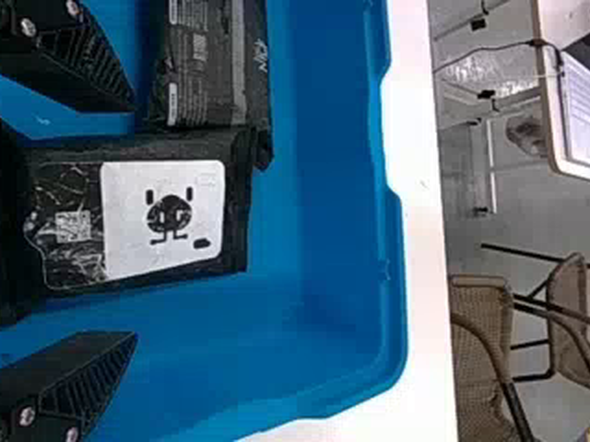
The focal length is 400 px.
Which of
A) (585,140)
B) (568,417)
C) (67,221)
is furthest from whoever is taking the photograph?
(568,417)

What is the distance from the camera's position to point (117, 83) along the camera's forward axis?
160 mm

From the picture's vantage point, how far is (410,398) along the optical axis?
0.38 meters

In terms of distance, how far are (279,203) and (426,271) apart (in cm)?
19.6

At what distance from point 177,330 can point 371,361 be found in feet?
0.39

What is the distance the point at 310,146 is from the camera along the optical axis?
0.975 ft

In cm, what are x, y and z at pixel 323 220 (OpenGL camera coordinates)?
(2.0, 0.1, -28.8)

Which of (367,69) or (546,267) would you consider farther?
(546,267)

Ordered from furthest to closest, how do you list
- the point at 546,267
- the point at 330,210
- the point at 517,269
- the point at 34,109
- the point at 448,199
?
the point at 546,267
the point at 517,269
the point at 448,199
the point at 330,210
the point at 34,109

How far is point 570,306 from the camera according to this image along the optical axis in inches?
62.53

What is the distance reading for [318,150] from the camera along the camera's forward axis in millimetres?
292

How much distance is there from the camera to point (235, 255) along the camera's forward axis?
0.768 ft

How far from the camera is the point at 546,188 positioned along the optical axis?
2.72 meters

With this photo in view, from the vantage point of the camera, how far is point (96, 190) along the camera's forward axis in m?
0.17

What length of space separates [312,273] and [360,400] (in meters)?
0.10

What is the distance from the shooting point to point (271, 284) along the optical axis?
28.5 cm

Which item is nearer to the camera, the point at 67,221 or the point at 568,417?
the point at 67,221

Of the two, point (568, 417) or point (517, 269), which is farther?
point (568, 417)

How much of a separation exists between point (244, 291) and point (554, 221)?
307.5 cm

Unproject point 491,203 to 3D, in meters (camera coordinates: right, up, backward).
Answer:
(0.979, 0.088, -2.028)

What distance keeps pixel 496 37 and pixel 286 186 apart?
2.71 m

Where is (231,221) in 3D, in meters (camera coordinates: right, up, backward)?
(-0.036, -0.001, -0.228)

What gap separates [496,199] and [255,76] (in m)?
2.28
